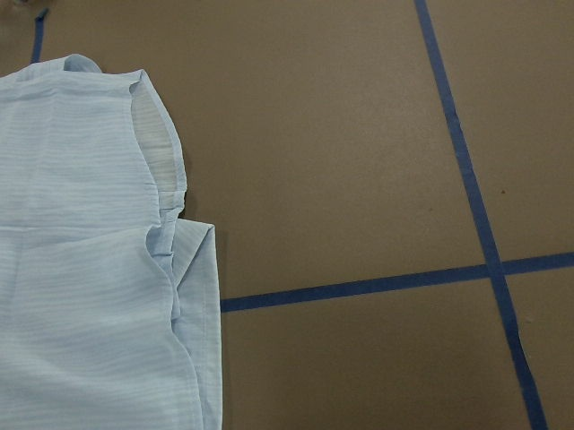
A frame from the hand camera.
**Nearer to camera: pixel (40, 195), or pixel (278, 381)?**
pixel (278, 381)

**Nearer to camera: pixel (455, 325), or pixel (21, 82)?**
pixel (455, 325)

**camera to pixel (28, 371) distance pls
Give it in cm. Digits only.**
31.7

